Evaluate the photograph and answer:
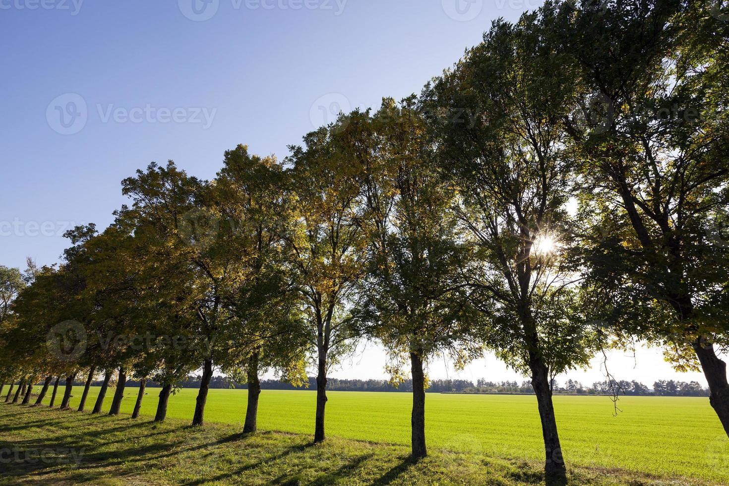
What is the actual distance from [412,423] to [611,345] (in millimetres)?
9802

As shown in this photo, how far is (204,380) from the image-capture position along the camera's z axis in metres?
24.2

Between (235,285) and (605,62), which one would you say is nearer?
(605,62)

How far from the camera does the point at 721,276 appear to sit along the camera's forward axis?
800cm

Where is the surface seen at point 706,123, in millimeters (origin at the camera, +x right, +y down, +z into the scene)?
(10476, -3664, 9898)

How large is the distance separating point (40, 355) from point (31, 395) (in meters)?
64.1

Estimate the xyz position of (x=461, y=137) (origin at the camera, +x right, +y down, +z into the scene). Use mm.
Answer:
(4125, -4484, 13766)

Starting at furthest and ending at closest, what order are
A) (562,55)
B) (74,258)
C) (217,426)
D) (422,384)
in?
1. (74,258)
2. (217,426)
3. (422,384)
4. (562,55)

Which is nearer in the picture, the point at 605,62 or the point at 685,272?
the point at 685,272

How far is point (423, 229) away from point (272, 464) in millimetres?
12605

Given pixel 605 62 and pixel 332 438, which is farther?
pixel 332 438

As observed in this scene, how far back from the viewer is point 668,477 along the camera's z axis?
1364 cm

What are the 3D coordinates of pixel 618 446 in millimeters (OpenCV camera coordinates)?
(19479, 15564, 24797)

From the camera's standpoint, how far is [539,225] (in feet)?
43.9

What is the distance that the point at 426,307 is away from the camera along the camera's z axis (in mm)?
14273

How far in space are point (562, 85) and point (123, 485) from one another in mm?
20726

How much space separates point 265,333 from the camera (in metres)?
18.6

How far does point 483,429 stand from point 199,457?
29.4 meters

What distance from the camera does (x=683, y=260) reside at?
9.05m

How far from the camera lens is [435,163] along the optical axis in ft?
48.9

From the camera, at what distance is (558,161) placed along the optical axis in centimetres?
1329

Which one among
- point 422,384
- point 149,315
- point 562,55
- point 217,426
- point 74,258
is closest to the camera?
point 562,55

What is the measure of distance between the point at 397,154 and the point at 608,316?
38.2 ft
